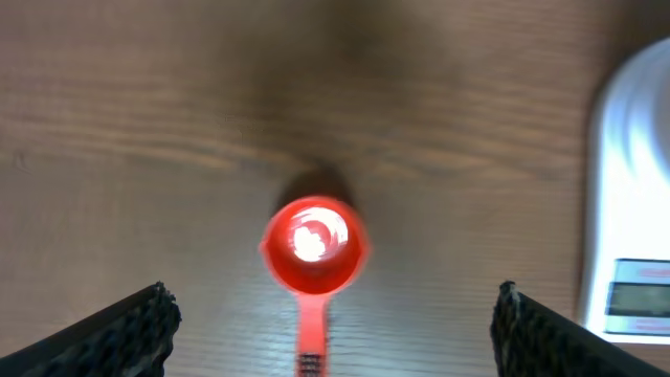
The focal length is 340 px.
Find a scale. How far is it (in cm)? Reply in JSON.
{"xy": [624, 308], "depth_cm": 23.7}
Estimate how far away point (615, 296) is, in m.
0.236
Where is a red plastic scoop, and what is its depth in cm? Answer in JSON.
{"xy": [315, 249], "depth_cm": 23.2}
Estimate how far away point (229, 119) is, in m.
0.247
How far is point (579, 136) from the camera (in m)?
0.254
